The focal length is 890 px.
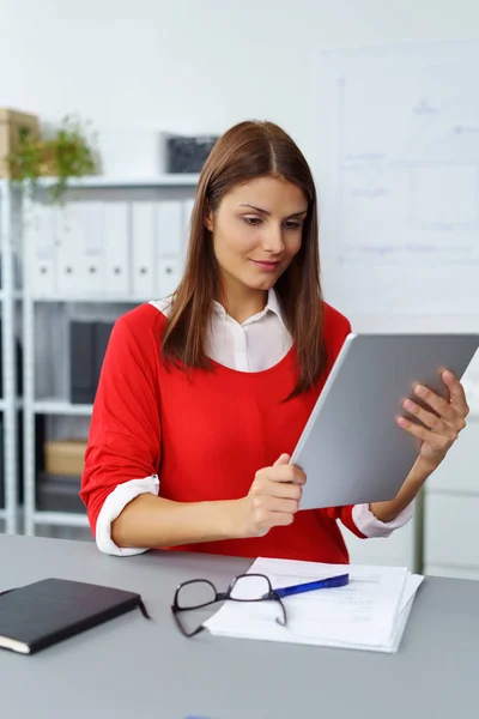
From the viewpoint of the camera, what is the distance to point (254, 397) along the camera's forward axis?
155cm

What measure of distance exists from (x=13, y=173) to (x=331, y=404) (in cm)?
236

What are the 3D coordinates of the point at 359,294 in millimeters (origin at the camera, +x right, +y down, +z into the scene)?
(429, -233, 3160)

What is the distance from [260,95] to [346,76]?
1.02ft

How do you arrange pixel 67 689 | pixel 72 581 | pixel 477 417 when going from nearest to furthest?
pixel 67 689 < pixel 72 581 < pixel 477 417

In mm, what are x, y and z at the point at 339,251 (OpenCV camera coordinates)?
(357, -387, 3166)

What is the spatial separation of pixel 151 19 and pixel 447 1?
3.48 feet

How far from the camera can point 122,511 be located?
1366 mm

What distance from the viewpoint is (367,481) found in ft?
4.28

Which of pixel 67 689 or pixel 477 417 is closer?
pixel 67 689

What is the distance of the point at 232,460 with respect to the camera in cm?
154

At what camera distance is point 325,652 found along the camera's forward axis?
100 cm

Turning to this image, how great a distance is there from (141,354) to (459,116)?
1934 mm

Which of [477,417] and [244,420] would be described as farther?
[477,417]

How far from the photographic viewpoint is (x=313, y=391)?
1603 millimetres

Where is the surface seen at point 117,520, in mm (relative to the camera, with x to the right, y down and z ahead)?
(-187, 248, 1361)

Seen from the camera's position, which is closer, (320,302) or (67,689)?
(67,689)

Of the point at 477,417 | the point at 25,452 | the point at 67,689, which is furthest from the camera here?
the point at 25,452

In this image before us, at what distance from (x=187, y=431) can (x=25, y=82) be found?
2349 millimetres

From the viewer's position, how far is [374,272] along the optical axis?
3.15m

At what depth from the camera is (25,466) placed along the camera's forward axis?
10.7 feet

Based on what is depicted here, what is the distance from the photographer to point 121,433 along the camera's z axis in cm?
146

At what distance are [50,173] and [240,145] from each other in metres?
1.86
